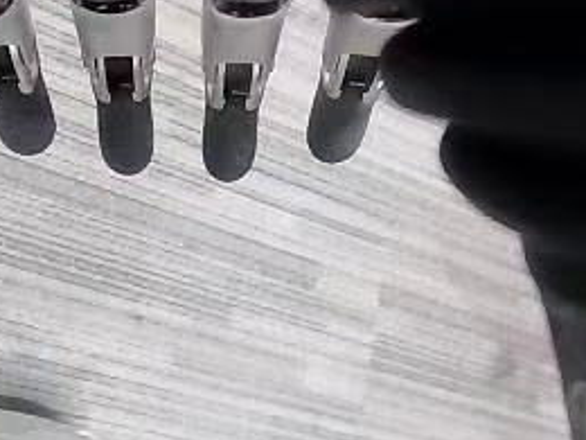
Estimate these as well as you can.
Between the spot at (x=32, y=77) and the spot at (x=242, y=269), which is further from where the shot was taken?
Answer: spot at (x=242, y=269)
Between the spot at (x=3, y=14) and the spot at (x=138, y=323), which is further from where the shot was taken?
Answer: spot at (x=138, y=323)
Between the spot at (x=172, y=386) and the spot at (x=98, y=25), which is further from where the shot was taken?
Answer: spot at (x=172, y=386)
Give me the range from the camera to the spot at (x=469, y=141). Give it in centimetres. Digits only.
Answer: 8.1
Between the spot at (x=138, y=323) and the spot at (x=98, y=25), what's the distance, in centimetres? Digits only.
Answer: 52.8
